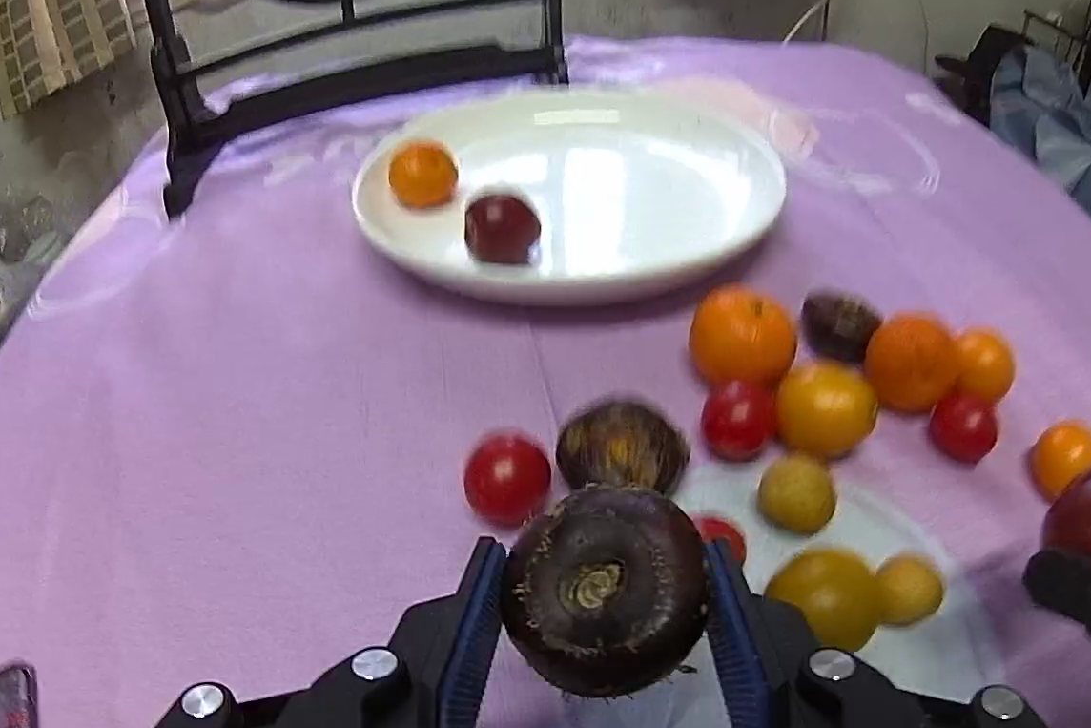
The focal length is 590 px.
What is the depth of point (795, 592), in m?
0.16
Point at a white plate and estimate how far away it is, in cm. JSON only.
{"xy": [666, 162], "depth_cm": 37.7}
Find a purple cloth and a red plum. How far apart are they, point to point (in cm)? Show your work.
Purple cloth: at (227, 403), depth ≈ 24.1 cm
Red plum: at (501, 227), depth ≈ 26.3 cm
Difference in the image plane ≈ 15.6 cm
Depth difference = 26.3 − 24.1 = 2.2 cm
Straight-line distance = √(difference in the image plane² + depth difference²) = √(15.6² + 2.2²) = 15.8 cm
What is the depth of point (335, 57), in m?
0.88
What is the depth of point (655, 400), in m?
0.24
